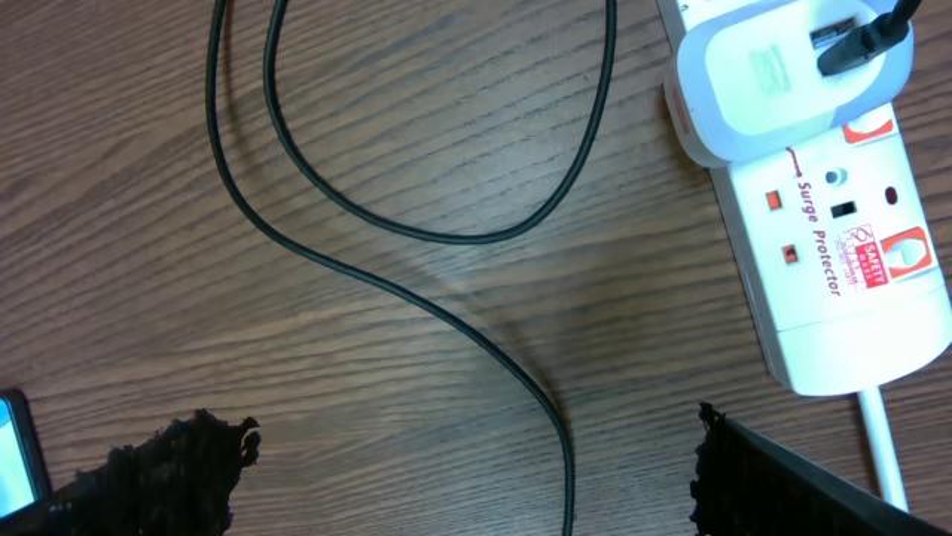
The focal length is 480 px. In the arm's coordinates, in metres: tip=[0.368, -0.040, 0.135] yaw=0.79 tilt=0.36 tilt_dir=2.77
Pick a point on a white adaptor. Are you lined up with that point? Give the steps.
White adaptor: at (821, 206)
Spot straight below the gripper: (517, 309)
Gap right in the image ≈ 0.118 m
Gap up in the image ≈ 0.050 m
Image right, in the arm's axes = (cos(yaw), sin(yaw)) = (cos(0.79), sin(0.79)) = (0.704, 0.710)
Image up, in the arm's axes = (-sin(yaw), cos(yaw)) = (-0.710, 0.704)
Move = gap right × image right + gap up × image up = 0.118 × (0.704, 0.710) + 0.050 × (-0.710, 0.704) = (0.048, 0.119) m
Target = tip + move = (0.368, -0.040) + (0.048, 0.119) = (0.416, 0.079) m
Distance to move = √(0.048² + 0.119²) = 0.128 m
Lined up (within 0.02 m)? 0.128 ≥ 0.02, so no
